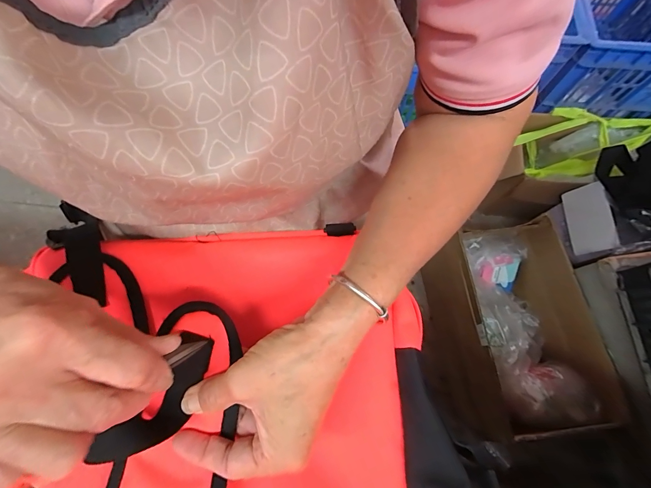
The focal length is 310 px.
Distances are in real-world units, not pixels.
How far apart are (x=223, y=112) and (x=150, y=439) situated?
0.719 ft

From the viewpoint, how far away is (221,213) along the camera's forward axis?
0.228 m

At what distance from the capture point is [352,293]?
0.204 metres

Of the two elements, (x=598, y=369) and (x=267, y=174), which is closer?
(x=267, y=174)

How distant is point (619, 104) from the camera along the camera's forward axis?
90.2 centimetres

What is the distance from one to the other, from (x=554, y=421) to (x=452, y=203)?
2.235 ft

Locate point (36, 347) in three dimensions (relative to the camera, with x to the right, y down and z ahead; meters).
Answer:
(-0.120, 0.043, 0.126)

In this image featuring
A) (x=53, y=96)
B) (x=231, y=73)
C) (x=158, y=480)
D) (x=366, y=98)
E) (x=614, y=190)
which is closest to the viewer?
(x=53, y=96)

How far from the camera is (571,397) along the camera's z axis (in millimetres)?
700

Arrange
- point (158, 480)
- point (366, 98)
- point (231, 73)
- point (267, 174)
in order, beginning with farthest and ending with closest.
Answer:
point (158, 480) → point (366, 98) → point (267, 174) → point (231, 73)

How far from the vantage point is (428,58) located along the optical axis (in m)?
0.190

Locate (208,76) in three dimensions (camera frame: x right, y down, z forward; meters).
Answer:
(-0.055, -0.078, 0.142)

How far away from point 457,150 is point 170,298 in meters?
0.258

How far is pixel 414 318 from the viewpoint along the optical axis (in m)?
0.270

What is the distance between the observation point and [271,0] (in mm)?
115

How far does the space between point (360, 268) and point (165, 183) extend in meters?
0.128

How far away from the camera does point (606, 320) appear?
25.81 inches

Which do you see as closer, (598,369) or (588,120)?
(598,369)

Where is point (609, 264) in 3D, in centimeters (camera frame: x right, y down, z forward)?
(55.0, 3.9, 63.2)

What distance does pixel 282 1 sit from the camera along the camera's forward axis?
4.51 inches

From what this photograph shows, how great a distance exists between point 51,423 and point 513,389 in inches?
31.29

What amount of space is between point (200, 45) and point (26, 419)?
0.585 ft

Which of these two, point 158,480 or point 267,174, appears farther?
point 158,480
